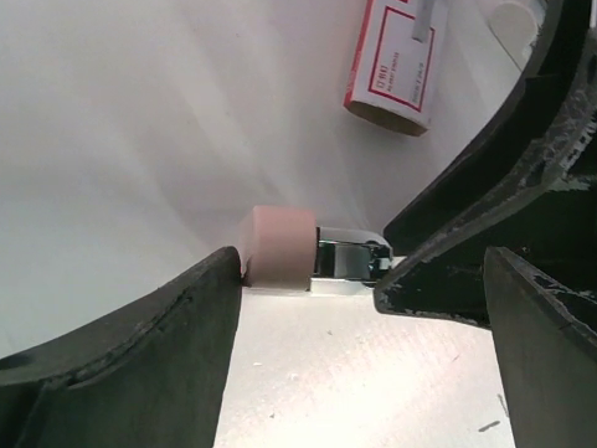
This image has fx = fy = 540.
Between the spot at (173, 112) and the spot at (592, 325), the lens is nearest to the spot at (592, 325).
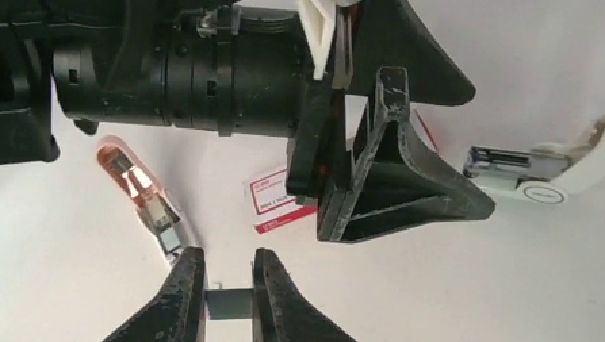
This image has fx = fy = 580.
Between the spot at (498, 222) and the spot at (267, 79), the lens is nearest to the spot at (267, 79).
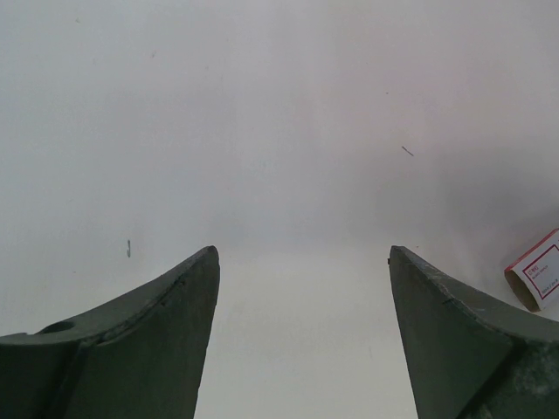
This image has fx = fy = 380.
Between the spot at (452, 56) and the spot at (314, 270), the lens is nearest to the spot at (314, 270).
